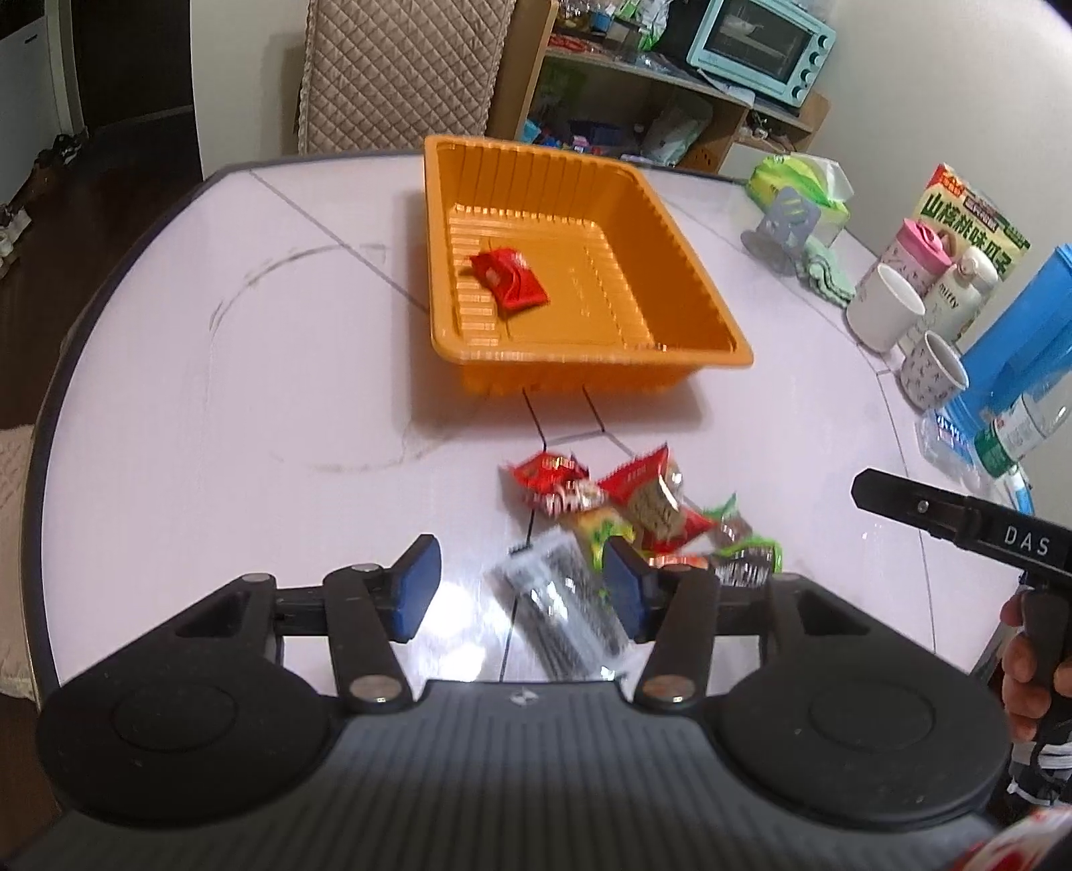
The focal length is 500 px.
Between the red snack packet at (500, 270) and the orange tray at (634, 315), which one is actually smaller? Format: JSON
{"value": "red snack packet"}
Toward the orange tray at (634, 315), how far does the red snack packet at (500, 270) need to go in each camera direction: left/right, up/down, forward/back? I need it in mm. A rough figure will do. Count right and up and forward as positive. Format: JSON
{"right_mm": 112, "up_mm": -25, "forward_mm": 42}
